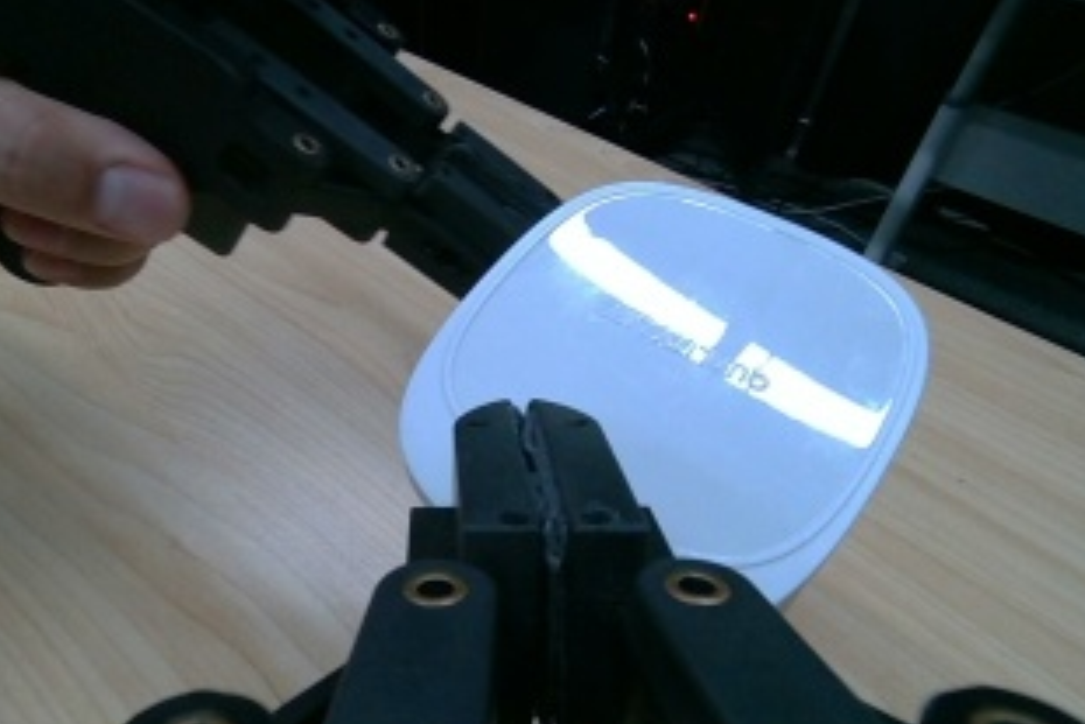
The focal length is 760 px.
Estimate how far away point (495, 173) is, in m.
0.177
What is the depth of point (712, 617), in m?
0.065
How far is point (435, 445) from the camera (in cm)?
13.5
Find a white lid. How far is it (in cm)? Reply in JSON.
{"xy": [673, 316], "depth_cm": 15.0}
